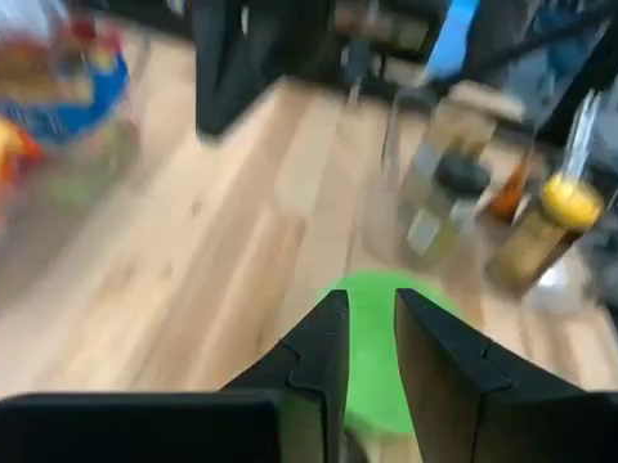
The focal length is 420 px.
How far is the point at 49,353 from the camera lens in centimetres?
27.3

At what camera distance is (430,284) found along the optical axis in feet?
1.260

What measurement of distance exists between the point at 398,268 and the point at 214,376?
0.633 ft

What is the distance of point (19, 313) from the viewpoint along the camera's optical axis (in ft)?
0.942

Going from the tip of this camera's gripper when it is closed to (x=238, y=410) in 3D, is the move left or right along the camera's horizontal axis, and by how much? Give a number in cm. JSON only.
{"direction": "left", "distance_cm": 2.4}

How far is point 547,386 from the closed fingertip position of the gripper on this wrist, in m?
0.054

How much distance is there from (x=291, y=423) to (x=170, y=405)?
10 millimetres

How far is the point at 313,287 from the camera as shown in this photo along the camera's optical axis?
354mm

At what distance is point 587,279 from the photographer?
1.398 feet

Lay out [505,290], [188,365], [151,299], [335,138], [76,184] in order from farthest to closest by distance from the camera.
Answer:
[335,138]
[505,290]
[76,184]
[151,299]
[188,365]

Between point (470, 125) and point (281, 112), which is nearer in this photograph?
point (470, 125)

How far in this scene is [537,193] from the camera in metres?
0.349

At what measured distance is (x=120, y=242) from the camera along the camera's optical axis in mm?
346

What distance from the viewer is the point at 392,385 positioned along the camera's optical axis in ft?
0.991

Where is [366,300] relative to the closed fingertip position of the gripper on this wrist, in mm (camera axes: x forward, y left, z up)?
(236, -30, -37)

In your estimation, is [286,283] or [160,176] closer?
[286,283]

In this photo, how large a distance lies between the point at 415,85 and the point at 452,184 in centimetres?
34.3

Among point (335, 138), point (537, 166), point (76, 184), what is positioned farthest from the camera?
point (537, 166)

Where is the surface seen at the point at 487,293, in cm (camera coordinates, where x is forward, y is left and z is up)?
(39.2, -17.3, -6.1)

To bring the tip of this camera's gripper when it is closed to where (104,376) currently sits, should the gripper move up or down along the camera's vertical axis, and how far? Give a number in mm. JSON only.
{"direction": "down", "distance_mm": 71}

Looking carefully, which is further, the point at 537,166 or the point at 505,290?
the point at 537,166

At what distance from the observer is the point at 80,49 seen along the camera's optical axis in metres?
0.332

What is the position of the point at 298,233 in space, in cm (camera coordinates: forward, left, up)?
(39.6, 0.9, -0.2)

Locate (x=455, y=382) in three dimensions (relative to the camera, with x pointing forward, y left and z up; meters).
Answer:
(0.065, -0.024, -0.024)

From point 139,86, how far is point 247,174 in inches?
7.67

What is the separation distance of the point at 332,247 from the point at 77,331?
8.35 inches

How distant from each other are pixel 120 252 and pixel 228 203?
0.350 ft
